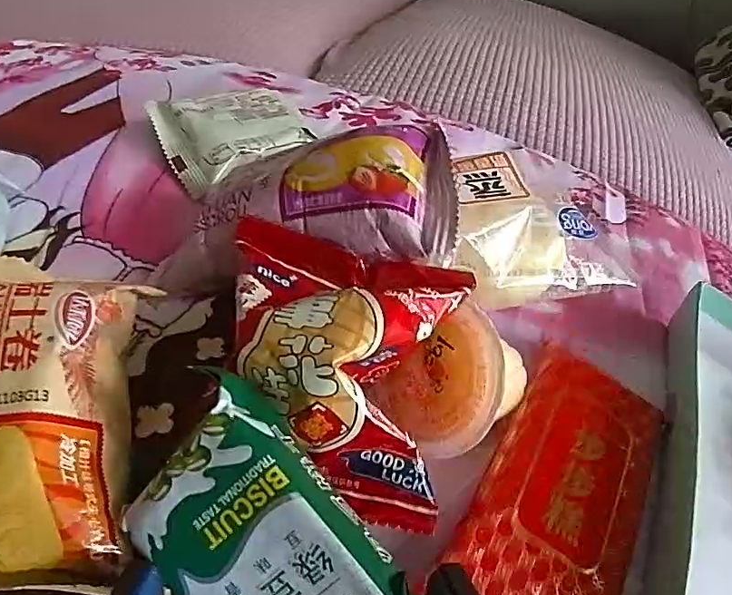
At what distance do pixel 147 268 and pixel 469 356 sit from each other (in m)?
0.12

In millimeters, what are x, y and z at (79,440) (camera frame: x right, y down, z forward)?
(-61, 29, 106)

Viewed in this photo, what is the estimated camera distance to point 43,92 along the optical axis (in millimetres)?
274

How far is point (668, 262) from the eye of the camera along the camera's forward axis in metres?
0.27

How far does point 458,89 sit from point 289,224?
0.934 ft

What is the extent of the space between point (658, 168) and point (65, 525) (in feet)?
1.36

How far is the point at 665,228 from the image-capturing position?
11.92 inches

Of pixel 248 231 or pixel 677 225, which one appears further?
pixel 677 225

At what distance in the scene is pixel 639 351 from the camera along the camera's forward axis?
21.5 cm

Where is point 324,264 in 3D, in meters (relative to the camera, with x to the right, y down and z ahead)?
(-0.011, -0.009, 0.145)

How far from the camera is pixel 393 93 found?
0.39 m

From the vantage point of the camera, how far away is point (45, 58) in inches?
12.60

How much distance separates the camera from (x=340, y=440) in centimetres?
11.8

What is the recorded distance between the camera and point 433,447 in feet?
0.47

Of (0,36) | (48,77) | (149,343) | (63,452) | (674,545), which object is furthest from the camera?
(0,36)

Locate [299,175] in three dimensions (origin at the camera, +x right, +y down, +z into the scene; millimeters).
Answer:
(-18, -36, 162)

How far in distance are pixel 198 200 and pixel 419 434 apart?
0.14 m

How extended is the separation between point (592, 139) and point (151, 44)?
0.34 meters

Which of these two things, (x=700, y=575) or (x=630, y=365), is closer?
(x=700, y=575)

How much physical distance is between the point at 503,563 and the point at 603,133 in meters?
0.35

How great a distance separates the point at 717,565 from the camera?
0.486ft

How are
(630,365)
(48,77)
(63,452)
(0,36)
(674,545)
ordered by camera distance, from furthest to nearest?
(0,36), (48,77), (630,365), (674,545), (63,452)

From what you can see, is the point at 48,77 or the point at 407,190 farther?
the point at 48,77
